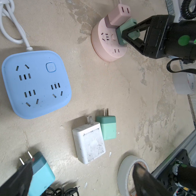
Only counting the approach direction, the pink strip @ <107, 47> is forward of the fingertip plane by 9.0 inches.
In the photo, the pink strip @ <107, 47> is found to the right of the gripper.
